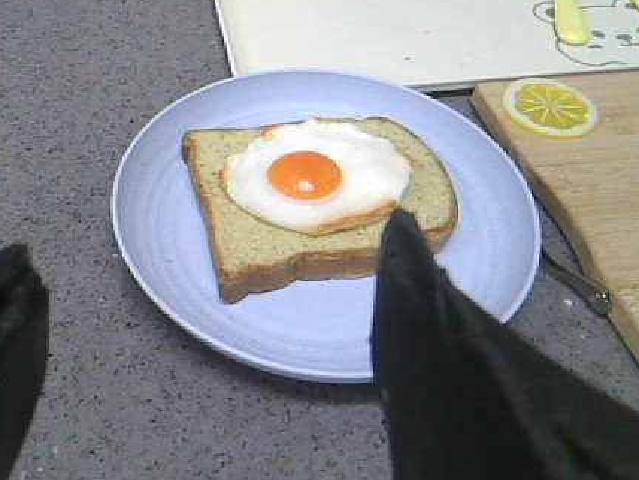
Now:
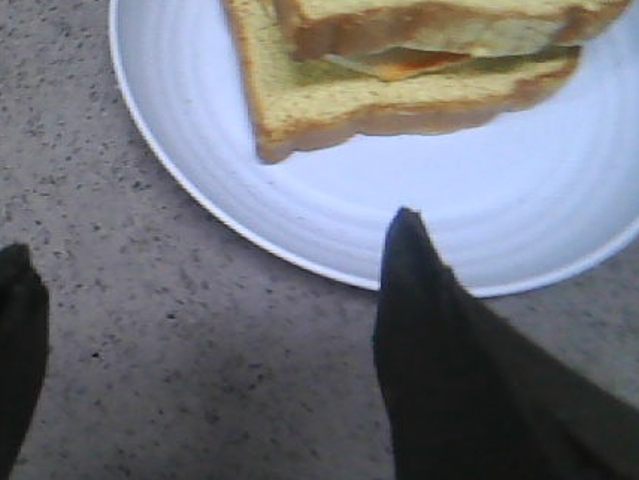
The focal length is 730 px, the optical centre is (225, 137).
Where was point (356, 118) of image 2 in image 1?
[292, 263]
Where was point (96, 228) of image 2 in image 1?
[95, 357]
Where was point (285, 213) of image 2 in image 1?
[242, 337]
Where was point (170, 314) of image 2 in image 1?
[152, 419]
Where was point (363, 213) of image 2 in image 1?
[304, 336]
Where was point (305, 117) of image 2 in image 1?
[254, 262]
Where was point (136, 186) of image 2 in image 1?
[127, 325]
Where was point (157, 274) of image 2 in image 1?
[142, 389]
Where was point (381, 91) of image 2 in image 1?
[310, 243]
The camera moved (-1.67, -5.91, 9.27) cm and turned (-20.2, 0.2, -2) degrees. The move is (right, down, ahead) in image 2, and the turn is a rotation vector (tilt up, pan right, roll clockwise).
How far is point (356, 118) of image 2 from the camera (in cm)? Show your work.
Match in image 1: (292, 263)
Lens distortion: small
With the camera's turn undone = (292, 263) rotated by (20.2, -0.2, 2) degrees = (290, 5)
Disparity in y = 5 - 118 = -113 px
Pixels from centre = 5 - 137 = -132 px
Depth = (focal length * move down - pixels from centre * move ahead) / disparity = (730 * (-5.91) - (-132) * 9.27) / (-113) = (-4314.3 - (-1223.64)) / (-113) = -3090.66 / (-113) = 27.4 cm
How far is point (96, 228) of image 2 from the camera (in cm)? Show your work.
Match in image 1: (95, 357)
Lens distortion: small
With the camera's turn undone = (95, 357) rotated by (20.2, -0.2, 2) degrees = (95, 89)
Disparity in y = 89 - 228 = -139 px
Pixels from centre = 89 - 137 = -48 px
Depth = (focal length * move down - pixels from centre * move ahead) / disparity = (730 * (-5.91) - (-48) * 9.27) / (-139) = (-4314.3 - (-444.96)) / (-139) = -3869.34 / (-139) = 27.8 cm
